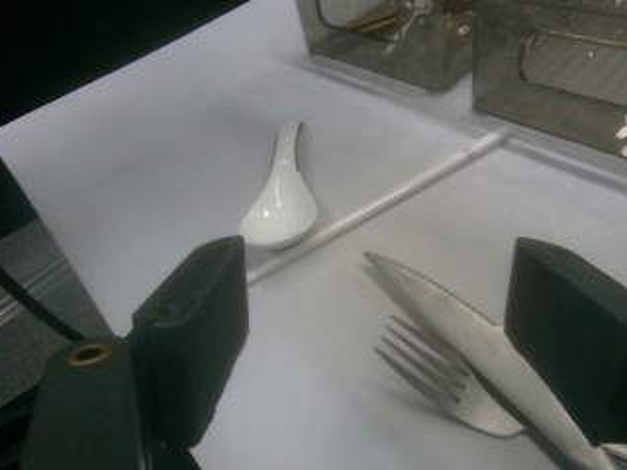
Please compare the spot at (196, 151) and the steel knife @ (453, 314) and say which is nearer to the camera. the steel knife @ (453, 314)
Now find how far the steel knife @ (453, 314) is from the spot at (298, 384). 74 mm
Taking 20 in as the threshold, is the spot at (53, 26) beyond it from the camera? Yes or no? yes
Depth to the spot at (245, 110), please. 343 mm
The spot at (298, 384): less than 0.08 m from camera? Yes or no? no
